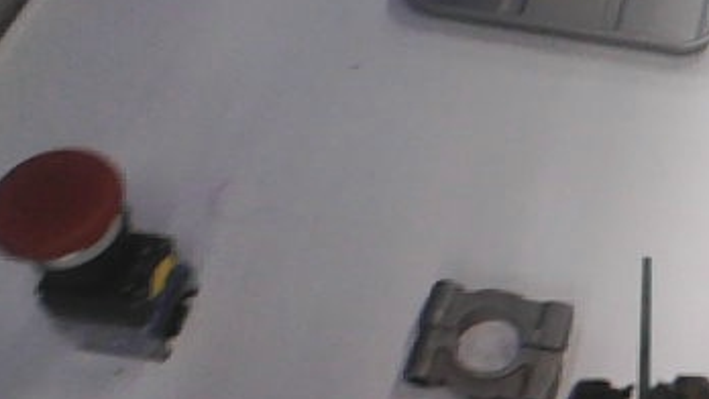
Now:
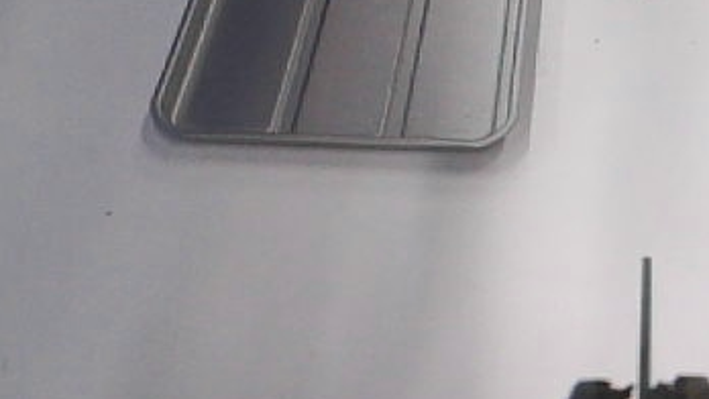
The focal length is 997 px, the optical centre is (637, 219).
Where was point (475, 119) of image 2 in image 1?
[682, 25]
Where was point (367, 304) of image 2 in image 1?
[574, 174]
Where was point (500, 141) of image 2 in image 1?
[702, 48]
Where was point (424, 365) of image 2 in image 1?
[620, 233]
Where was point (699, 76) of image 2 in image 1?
out of view
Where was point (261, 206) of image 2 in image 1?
[487, 78]
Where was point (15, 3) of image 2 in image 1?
out of view
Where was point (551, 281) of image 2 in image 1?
out of view
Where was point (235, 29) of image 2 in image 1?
out of view
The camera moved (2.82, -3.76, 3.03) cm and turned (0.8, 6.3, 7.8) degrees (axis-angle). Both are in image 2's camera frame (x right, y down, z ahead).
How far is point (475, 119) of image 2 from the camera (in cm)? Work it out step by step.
In image 1: (682, 25)
Lens distortion: small
Without the rotation = (682, 25) rotated by (-0.8, -6.3, -7.8) degrees = (547, 42)
Disparity in y = 42 - 119 = -77 px
Pixels from centre = 42 - 219 = -177 px
Depth = (focal length * move down - pixels from centre * move ahead) / disparity = (997 * (-3.76) - (-177) * 3.03) / (-77) = (-3748.72 - (-536.31)) / (-77) = -3212.41 / (-77) = 41.7 cm
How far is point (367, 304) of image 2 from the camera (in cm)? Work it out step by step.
In image 1: (574, 174)
Lens distortion: small
Without the rotation = (574, 174) rotated by (-0.8, -6.3, -7.8) degrees = (458, 204)
Disparity in y = 204 - 304 = -100 px
Pixels from centre = 204 - 219 = -15 px
Depth = (focal length * move down - pixels from centre * move ahead) / disparity = (997 * (-3.76) - (-15) * 3.03) / (-100) = (-3748.72 - (-45.45)) / (-100) = -3703.27 / (-100) = 37.0 cm
